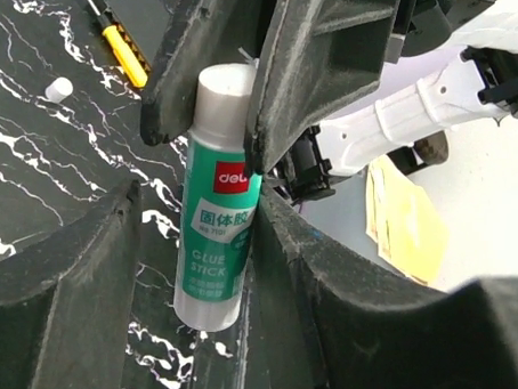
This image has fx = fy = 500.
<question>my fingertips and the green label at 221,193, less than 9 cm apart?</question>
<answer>Yes.</answer>
